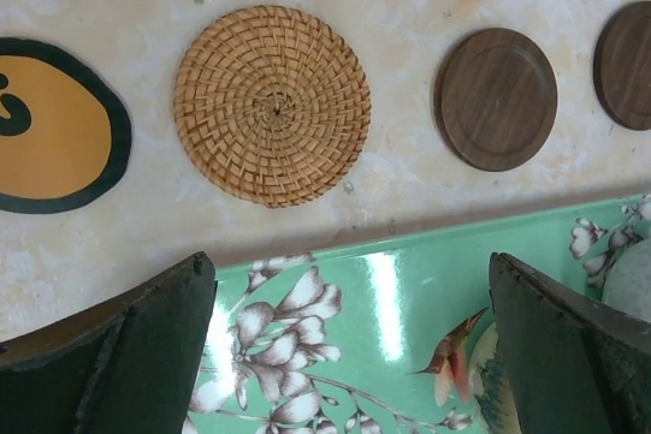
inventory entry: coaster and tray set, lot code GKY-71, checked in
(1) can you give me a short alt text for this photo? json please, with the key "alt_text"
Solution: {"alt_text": "a gripper's view of round mats and coasters on a pale surface beside a green floral tray"}
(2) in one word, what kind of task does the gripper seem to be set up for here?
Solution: tabletop
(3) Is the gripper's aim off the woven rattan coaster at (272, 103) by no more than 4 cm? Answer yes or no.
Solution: No.
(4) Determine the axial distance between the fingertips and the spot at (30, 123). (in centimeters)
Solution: 9.1 cm.
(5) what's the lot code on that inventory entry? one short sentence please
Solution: the lot code is GKY-71.
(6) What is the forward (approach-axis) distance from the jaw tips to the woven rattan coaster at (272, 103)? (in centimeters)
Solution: 12.5 cm.
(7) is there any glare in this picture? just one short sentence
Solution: yes, there are bright white reflections on the shiny green tray.
